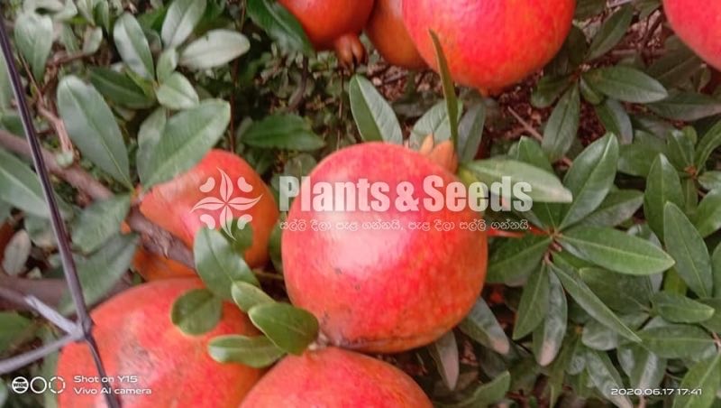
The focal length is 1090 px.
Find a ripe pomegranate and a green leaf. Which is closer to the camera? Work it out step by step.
Ripe pomegranate: at (385, 258), depth: about 42.7 cm
Green leaf: at (616, 250), depth: about 50.1 cm
Comparison: 42.7 < 50.1
Closer: ripe pomegranate
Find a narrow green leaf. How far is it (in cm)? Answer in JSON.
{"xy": [688, 250], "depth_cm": 50.5}
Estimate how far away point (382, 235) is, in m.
0.429
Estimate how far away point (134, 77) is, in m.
0.536
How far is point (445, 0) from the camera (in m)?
0.490
